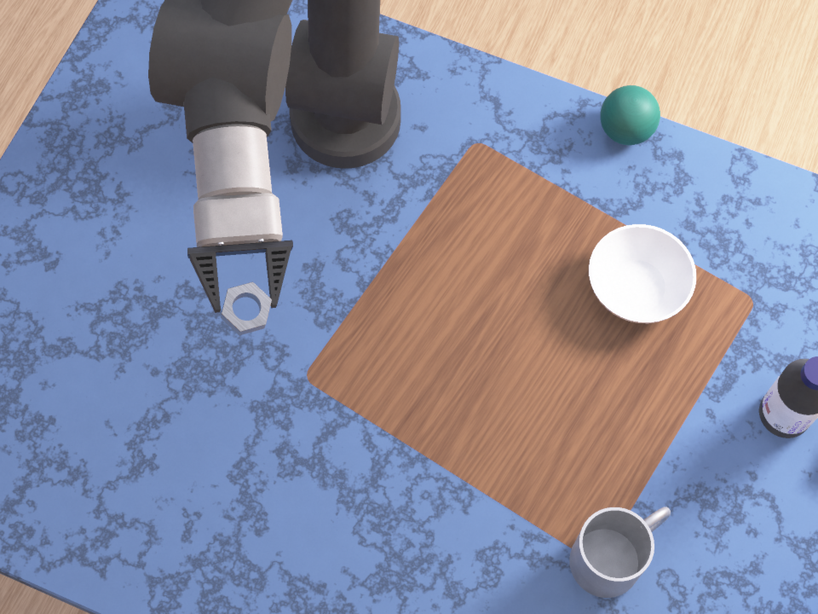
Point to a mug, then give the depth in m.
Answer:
(613, 550), 1.399 m

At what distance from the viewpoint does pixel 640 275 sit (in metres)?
1.517

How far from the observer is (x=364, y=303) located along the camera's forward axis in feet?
4.934

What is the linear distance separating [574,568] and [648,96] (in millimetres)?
526

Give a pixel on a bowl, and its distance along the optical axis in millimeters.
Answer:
(642, 274), 1517 millimeters

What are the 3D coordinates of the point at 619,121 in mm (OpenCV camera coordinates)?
(232, -204, 1533)

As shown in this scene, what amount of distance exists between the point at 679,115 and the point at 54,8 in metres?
1.097

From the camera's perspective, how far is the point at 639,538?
136.8cm

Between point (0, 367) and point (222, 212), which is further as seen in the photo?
point (0, 367)

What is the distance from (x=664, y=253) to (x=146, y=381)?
571 mm

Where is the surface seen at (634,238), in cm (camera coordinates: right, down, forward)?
(24.5, -7.4, 151.4)

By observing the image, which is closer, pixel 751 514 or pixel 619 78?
pixel 751 514

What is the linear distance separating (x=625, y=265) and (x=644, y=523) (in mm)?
314

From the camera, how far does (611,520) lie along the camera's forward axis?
1.374m

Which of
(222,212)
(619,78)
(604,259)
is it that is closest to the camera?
(222,212)

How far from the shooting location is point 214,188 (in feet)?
3.870

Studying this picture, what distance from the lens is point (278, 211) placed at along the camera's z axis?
1.196m

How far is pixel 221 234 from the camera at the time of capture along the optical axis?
1.177m

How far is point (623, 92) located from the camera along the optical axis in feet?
5.047
